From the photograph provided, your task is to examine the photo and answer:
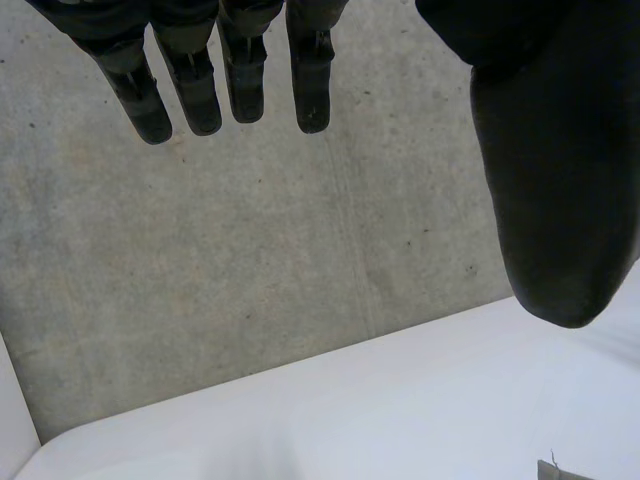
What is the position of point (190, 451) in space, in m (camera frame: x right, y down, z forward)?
(-0.163, 0.260, 0.486)

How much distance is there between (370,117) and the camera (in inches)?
26.39

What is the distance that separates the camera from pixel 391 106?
2.218 ft

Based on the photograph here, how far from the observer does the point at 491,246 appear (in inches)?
29.11

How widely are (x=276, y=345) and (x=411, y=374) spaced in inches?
9.40

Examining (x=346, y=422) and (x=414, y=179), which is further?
(x=414, y=179)

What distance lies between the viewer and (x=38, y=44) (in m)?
0.56

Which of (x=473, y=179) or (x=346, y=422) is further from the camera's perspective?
(x=473, y=179)

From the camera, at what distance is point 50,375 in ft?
2.00

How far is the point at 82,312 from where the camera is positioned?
24.05 inches

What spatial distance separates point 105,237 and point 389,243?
1.530ft

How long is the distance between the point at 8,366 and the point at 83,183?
0.973 ft

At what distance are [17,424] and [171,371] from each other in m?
0.22

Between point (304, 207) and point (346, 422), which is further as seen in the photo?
point (304, 207)

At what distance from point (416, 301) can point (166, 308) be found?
1.426 ft

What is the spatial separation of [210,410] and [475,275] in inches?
20.40

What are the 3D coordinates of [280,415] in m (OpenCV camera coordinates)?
(-0.054, 0.231, 0.525)

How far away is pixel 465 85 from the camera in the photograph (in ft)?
2.29

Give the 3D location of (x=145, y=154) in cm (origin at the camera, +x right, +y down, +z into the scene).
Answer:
(-27.2, -13.8, 60.6)

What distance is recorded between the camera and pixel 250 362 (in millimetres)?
671

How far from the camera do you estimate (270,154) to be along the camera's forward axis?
2.112 ft
